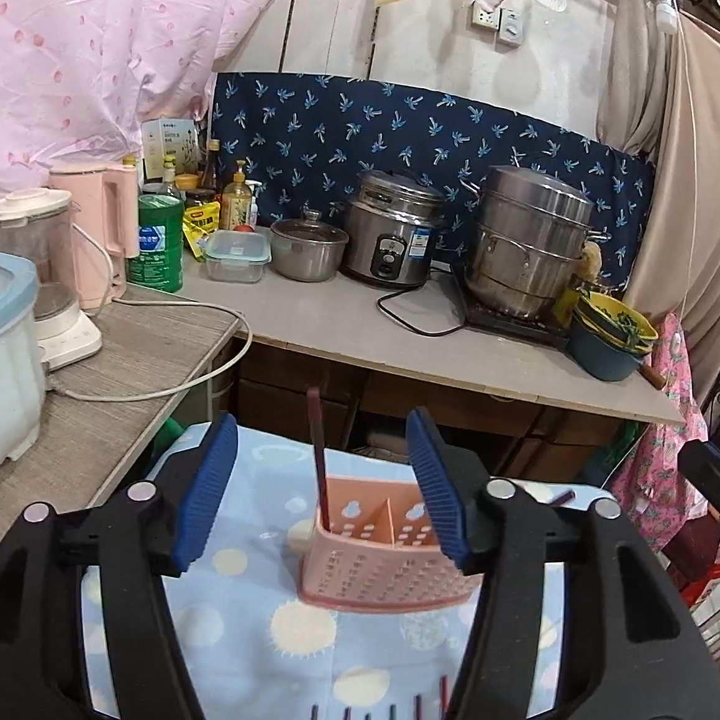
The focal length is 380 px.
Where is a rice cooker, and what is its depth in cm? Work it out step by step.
Position in the image: (392, 225)
Edge pixels: (345, 216), (435, 241)
Apparent span = √((435 − 345)² + (241 − 216)²) = 93 px
True span ≈ 22.6 cm
Depth = focal length × true span ÷ apparent span = 380 × 22.6 ÷ 93 = 92.3 cm
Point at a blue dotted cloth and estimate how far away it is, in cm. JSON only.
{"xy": [275, 640], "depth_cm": 25.5}
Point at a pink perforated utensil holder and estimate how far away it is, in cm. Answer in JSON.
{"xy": [379, 558], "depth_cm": 24.3}
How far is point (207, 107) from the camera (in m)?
1.064
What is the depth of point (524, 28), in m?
0.851
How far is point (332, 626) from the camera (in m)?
0.276
